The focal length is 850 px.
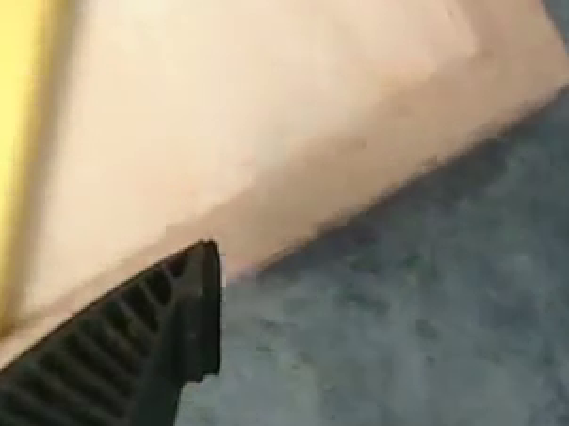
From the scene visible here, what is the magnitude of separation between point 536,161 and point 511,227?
0.52 inches

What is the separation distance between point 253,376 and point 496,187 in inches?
2.29

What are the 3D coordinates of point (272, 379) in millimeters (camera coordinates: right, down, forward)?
(-2, 32, 168)

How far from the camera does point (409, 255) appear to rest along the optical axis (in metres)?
0.16

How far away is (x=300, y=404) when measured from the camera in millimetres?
170

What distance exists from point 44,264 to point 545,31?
0.10 metres

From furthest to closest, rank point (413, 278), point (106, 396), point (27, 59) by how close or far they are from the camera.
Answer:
1. point (413, 278)
2. point (27, 59)
3. point (106, 396)

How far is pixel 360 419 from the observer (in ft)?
0.56

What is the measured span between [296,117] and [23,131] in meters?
0.05

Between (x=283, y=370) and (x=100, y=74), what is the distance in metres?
0.07

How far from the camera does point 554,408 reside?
0.571 feet

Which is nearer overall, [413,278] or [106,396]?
[106,396]

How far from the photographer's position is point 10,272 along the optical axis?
154 mm

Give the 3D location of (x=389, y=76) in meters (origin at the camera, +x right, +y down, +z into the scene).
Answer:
(0.018, -0.024, 0.149)

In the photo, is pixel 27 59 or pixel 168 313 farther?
pixel 27 59

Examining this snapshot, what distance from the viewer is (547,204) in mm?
163

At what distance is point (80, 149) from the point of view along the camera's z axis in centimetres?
15.0

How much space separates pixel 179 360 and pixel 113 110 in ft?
0.17

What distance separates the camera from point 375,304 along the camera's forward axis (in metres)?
0.17

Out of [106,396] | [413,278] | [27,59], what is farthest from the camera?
[413,278]

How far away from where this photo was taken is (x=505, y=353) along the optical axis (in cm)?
17.0

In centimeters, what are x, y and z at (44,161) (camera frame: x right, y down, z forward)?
(-4.3, -0.9, 15.0)

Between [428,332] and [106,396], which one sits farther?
[428,332]
